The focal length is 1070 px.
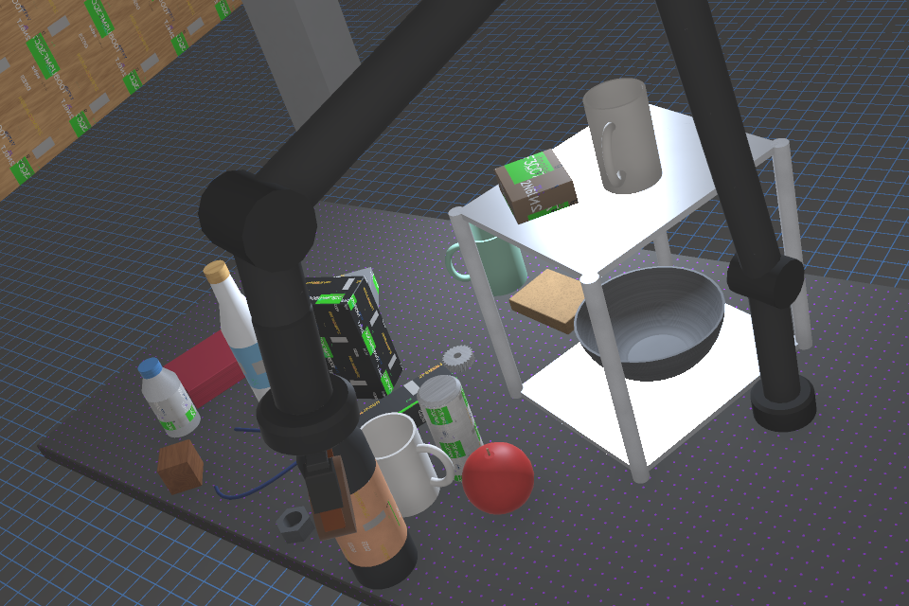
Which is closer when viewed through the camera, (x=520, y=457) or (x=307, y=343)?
(x=307, y=343)

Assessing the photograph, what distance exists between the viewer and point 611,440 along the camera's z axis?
126.6 cm

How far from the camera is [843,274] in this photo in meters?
2.622

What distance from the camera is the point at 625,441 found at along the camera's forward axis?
117.7 cm

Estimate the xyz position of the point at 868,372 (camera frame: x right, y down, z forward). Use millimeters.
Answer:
(482, 81, 1247)

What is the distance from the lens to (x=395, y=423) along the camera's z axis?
50.54 inches

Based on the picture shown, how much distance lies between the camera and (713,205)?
3.007 metres

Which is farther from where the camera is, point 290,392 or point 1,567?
point 1,567

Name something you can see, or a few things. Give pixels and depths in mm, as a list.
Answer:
- gear (458, 359): 1463 mm
- bowl (657, 321): 1395 mm

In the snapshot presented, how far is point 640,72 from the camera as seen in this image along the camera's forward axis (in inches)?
148.75

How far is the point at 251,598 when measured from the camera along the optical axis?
232.8 centimetres

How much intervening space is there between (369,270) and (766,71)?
231.5 cm

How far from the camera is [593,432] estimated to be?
1.286m

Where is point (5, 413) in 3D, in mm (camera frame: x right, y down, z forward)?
(-1340, 329, 3195)

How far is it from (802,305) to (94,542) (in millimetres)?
1962

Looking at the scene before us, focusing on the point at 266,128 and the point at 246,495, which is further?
the point at 266,128

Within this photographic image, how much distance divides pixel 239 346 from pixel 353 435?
0.397 metres

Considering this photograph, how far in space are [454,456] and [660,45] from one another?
2.961m
